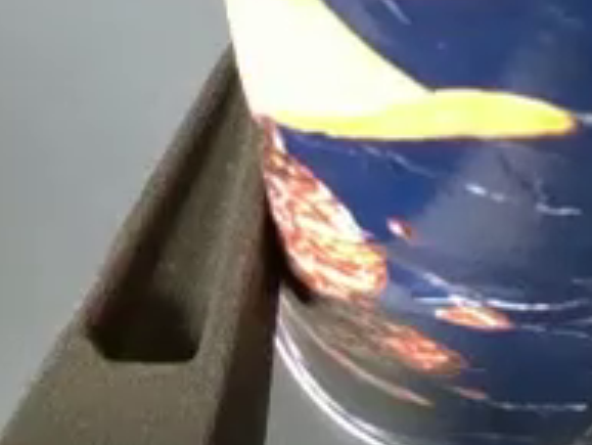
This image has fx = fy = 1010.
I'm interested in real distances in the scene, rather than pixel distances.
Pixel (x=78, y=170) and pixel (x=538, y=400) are 0.106 meters apart.
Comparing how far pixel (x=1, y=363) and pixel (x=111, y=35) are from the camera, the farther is pixel (x=111, y=35).
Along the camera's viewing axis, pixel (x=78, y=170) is 0.184 meters out.
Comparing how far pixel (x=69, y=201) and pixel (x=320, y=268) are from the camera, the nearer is pixel (x=320, y=268).
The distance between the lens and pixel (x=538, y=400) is 0.103 meters.
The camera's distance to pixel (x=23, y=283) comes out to 0.175 meters.
